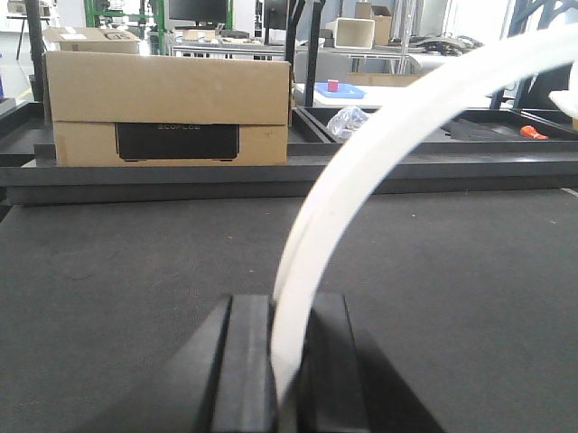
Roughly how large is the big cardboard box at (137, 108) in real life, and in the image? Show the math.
True size ≈ 45.4 cm
Endpoints: (50, 108), (288, 108)
Size in the image = 288 − 50 = 238 px
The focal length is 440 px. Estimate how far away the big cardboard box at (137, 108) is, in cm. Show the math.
Distance = focal length × true size / size in the image = 440 × 45.4 / 238 = 83.9 cm
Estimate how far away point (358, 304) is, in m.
0.649
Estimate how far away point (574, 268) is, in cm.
78.0
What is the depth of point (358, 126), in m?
1.717
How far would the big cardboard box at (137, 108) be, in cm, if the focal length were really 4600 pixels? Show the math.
Distance = focal length × true size / size in the image = 4600 × 45.4 / 238 = 877.5 cm
